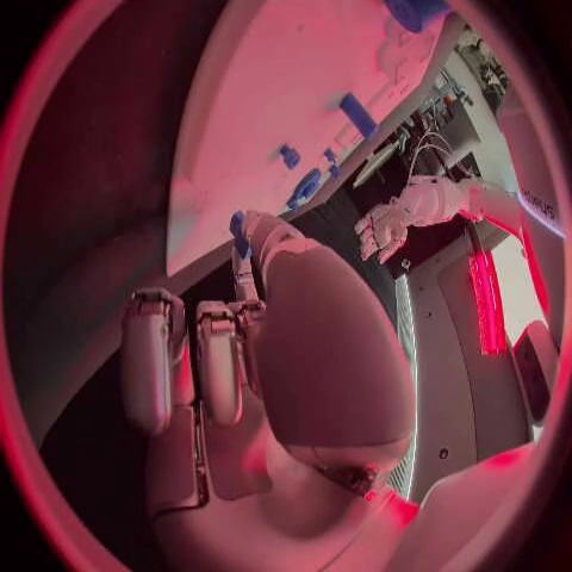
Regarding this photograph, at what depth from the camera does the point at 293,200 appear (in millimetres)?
274

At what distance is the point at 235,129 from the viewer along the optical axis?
68mm

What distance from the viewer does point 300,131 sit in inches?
4.33

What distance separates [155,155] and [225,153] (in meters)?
0.040

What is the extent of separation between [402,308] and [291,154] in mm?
2486

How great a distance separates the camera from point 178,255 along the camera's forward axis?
0.142m

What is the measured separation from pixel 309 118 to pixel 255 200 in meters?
0.102

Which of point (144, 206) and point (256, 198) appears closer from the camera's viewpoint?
point (144, 206)

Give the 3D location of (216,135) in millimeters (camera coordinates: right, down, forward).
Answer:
(-33, -60, 63)

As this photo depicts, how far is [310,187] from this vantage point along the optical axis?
25.7cm

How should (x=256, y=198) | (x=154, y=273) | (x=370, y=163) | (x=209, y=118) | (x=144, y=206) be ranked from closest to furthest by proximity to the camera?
(x=209, y=118)
(x=144, y=206)
(x=154, y=273)
(x=256, y=198)
(x=370, y=163)

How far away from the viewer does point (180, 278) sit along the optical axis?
19.3cm

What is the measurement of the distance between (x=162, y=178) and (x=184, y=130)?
0.030 metres

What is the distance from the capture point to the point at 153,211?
8.4cm

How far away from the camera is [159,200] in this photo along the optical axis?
83 mm

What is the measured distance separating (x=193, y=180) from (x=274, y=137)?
61mm

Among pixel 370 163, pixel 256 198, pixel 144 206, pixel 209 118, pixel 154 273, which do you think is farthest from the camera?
pixel 370 163

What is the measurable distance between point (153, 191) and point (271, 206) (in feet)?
0.616

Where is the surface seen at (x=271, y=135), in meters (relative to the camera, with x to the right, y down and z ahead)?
(-0.007, -0.082, 0.091)

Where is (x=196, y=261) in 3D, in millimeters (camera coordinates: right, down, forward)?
(-113, -25, 192)

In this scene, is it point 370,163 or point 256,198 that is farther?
point 370,163

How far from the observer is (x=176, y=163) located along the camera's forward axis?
0.230 feet

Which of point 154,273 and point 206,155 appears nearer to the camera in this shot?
point 206,155
